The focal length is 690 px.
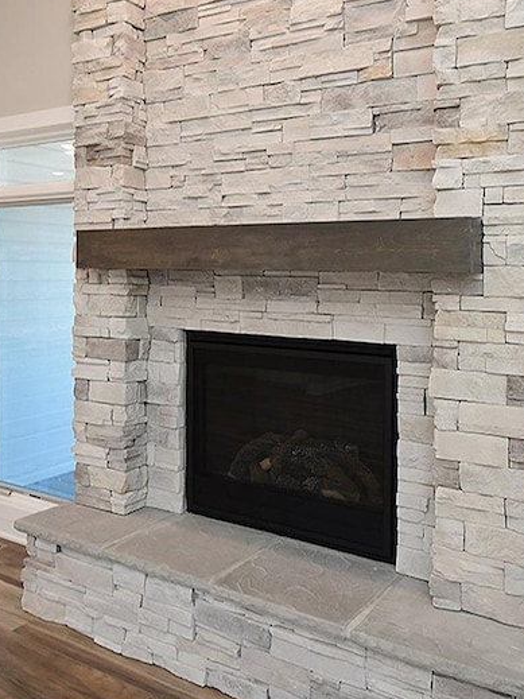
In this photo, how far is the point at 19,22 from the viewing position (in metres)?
3.55

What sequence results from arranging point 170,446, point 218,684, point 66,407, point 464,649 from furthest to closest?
1. point 66,407
2. point 170,446
3. point 218,684
4. point 464,649

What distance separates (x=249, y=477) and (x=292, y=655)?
2.81ft

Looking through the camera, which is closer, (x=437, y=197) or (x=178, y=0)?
(x=437, y=197)

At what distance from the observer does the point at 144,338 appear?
3.21 metres

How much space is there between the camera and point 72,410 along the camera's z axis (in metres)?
3.73

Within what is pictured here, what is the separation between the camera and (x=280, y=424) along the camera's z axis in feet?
9.91

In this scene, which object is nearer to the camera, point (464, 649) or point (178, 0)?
point (464, 649)

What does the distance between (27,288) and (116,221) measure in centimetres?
113

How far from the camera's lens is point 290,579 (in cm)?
261

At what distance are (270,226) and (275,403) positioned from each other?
0.84 m

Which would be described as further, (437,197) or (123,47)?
(123,47)

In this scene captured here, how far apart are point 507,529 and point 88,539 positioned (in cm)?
164

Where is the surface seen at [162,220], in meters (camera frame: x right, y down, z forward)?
(-0.46, -0.60, 3.11)

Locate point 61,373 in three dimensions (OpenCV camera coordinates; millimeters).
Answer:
(-1103, 123, 3831)

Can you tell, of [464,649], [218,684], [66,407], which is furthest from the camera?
[66,407]

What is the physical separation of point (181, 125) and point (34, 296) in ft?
4.80

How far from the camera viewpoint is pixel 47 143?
3657 mm

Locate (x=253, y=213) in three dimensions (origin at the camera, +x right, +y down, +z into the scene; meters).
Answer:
(-0.03, -0.57, 2.84)

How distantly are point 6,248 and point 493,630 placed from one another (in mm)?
3166

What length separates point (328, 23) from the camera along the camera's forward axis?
258cm

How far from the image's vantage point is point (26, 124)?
3.57 metres

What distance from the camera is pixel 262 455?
3085 mm
